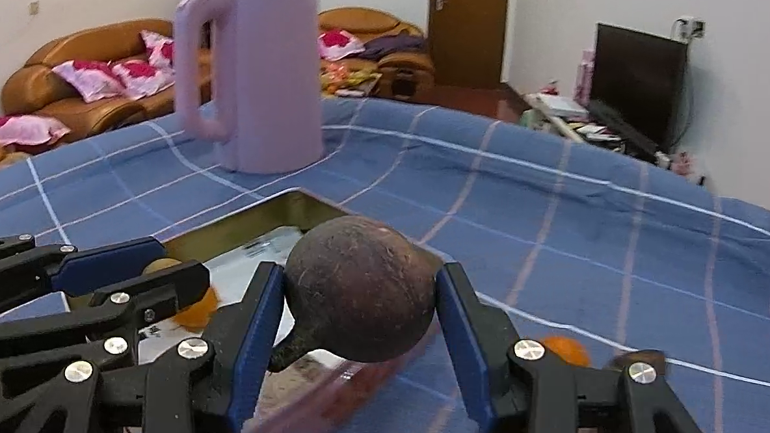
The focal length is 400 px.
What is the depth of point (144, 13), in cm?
315.8
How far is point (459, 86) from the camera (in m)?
4.338
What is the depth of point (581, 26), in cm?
228.8
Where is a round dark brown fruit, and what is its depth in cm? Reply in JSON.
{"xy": [361, 288], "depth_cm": 10.3}
